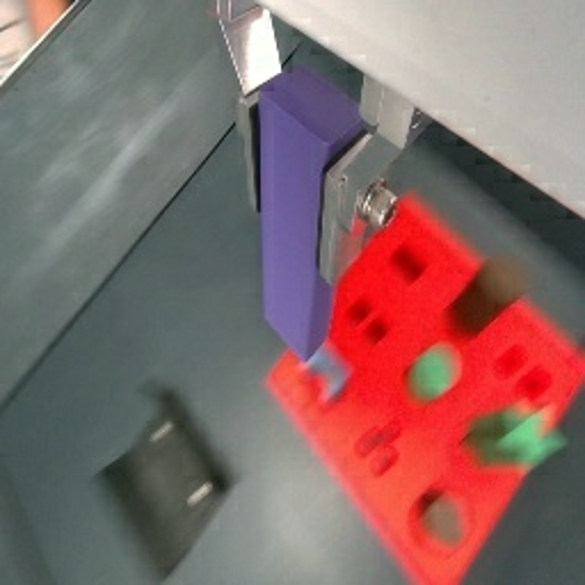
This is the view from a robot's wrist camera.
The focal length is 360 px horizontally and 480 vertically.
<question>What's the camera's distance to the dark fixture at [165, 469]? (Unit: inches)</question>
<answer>17.0 in.</answer>
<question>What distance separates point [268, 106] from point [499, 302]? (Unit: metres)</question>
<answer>0.252 m.</answer>
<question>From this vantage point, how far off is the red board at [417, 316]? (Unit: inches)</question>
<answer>15.3 in.</answer>
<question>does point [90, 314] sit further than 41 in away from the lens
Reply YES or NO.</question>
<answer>NO.</answer>
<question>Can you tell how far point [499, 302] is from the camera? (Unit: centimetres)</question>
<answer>29.3 cm.</answer>
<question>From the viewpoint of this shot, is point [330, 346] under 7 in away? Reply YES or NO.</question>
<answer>NO.</answer>
